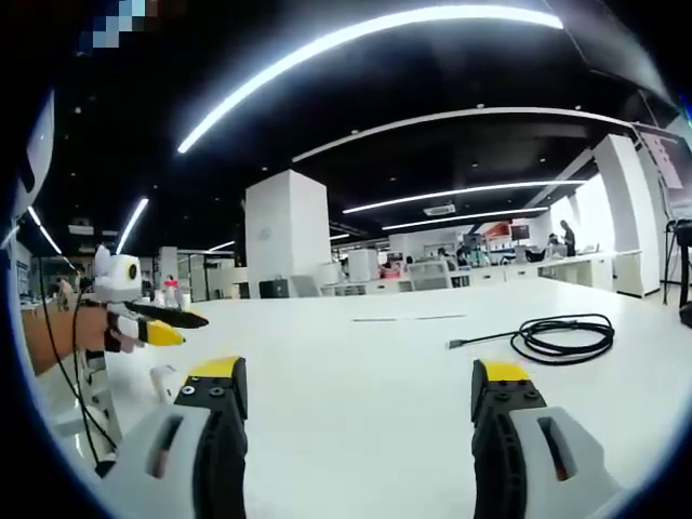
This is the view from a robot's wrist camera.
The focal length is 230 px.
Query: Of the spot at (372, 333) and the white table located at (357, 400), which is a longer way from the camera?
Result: the spot at (372, 333)
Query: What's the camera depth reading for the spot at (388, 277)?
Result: 3.2 meters
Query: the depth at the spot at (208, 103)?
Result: 1.5 meters
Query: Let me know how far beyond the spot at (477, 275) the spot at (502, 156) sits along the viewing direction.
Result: 1.0 meters
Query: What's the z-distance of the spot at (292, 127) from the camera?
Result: 2.5 meters
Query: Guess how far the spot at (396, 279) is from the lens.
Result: 2.8 meters
